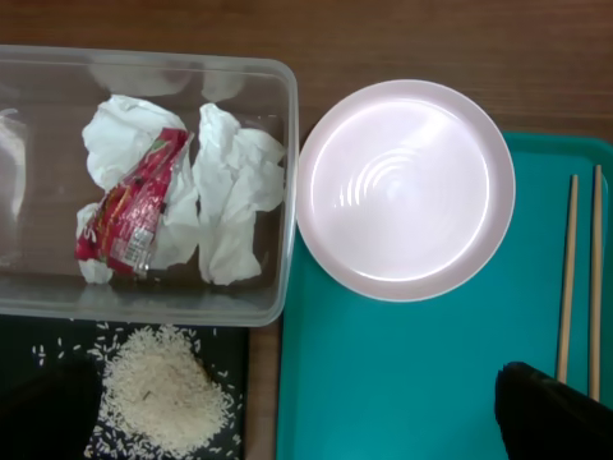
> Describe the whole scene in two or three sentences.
A clear plastic tub holding crumpled white tissues and a red wrapper sits on a brown wooden surface, beside a teal tray with a pale round plate and two wooden chopsticks. Below the tub, a pile of white grains that looks like rice lies on a black surface. Dark gripper fingers show at the lower left and lower right edges.
> Report the depth value at the spot at [494, 114]. Tell me briefly.
About 38.3 centimeters.
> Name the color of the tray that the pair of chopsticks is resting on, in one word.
Teal
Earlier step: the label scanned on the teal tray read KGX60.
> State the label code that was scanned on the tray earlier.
The scanned label code was KGX60.
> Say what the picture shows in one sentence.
The picture shows a tabletop from above with a clear tub of crumpled tissues and a red wrapper, a pale plate and chopsticks on a teal tray, and a pile of rice on a black surface.
> Depth estimate for the rice at [164, 403], please. Tell me briefly.
Close to 37.4 centimeters.
